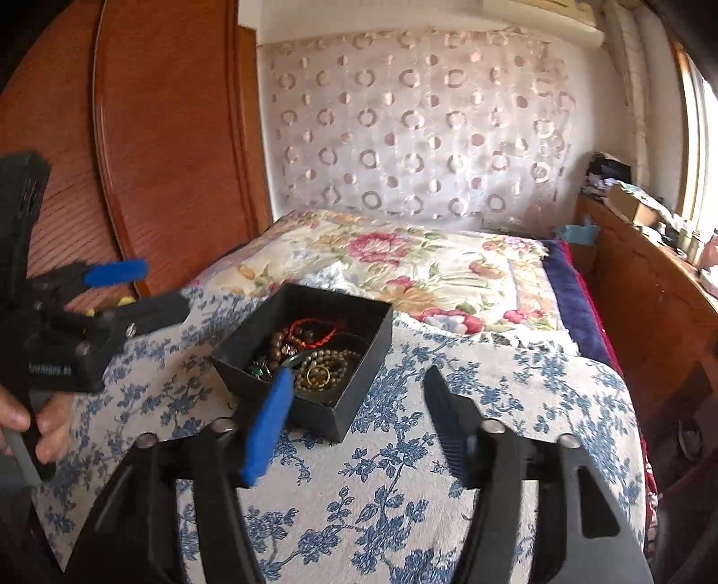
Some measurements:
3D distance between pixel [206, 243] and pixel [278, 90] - 5.1 ft
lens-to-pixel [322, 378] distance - 0.8 ft
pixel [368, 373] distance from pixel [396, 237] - 3.5 ft
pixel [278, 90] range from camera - 5.5 ft
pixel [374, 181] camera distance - 6.4 ft
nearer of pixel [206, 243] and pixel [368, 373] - pixel [368, 373]
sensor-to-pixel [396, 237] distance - 4.0 ft
